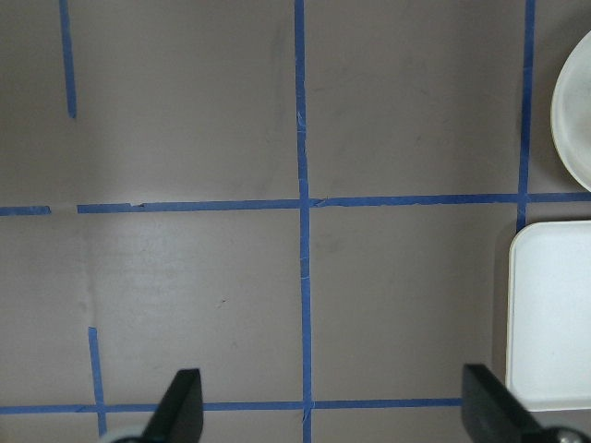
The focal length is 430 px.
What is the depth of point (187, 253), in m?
0.480
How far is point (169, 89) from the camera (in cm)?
45.3
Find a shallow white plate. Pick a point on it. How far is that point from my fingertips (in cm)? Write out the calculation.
Where the fingertips would meet: at (328, 376), depth ≈ 16.0 cm
Shallow white plate: at (548, 322), depth ≈ 48.7 cm
Forward = object depth - fingertip depth = 48.7 - 16.0 = 32.7 cm
Right of the fingertips ≈ 27.4 cm
Down from the fingertips ≈ 5.7 cm
Distance = √(forward² + right² + down²) = √(32.7² + 27.4² + 5.7²) = 43.0 cm
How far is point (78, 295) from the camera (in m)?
0.489
